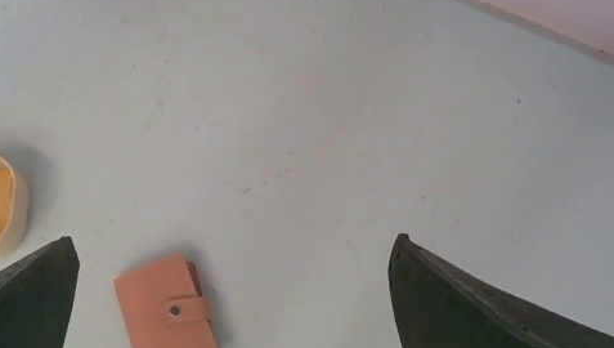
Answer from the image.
### If you stretched a string from the card holder located at (167,320) straight to point (147,35), how long would it be? Use m.
0.323 m.

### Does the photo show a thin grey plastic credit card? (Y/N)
N.

